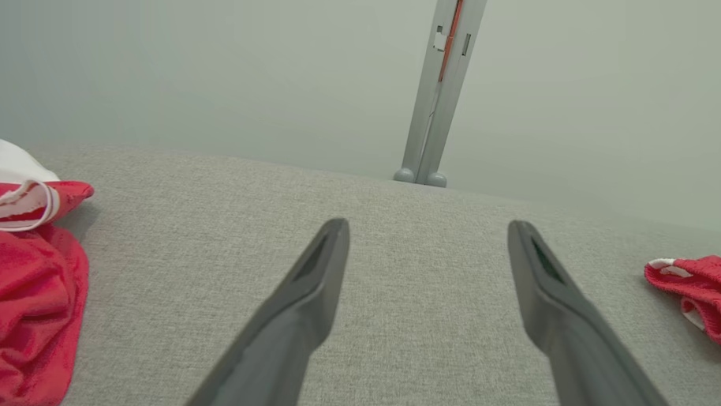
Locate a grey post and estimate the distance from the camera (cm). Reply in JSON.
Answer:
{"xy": [447, 59], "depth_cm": 64.9}

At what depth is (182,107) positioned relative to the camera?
27.12 inches

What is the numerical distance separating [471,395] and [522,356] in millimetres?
47

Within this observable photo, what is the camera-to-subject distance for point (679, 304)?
286 millimetres

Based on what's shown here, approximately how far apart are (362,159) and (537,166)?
356 millimetres

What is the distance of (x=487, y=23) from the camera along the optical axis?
617mm

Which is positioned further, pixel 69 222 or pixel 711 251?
pixel 711 251

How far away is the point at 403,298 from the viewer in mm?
256

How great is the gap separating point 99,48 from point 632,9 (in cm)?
86.3

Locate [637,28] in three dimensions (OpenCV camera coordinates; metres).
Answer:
(0.483, -0.309, 0.613)

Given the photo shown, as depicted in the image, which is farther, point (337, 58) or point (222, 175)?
point (337, 58)

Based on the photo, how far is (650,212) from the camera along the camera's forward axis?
81.3cm

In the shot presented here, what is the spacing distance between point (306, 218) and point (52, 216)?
0.515 feet

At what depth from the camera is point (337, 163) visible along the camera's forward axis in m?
0.744

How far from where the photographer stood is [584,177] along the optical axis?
0.763 metres

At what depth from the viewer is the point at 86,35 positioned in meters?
0.631

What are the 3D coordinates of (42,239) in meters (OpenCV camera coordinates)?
(-0.177, 0.021, 0.235)

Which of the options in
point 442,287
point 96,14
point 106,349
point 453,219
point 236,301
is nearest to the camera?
point 106,349
